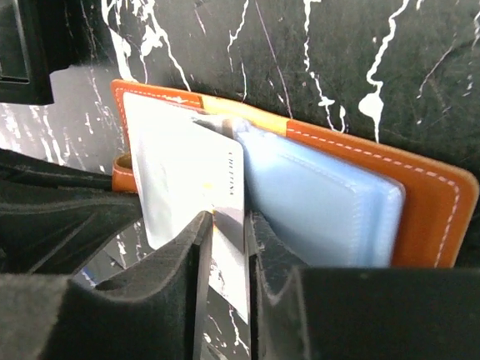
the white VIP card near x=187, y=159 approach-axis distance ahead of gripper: 18 millimeters
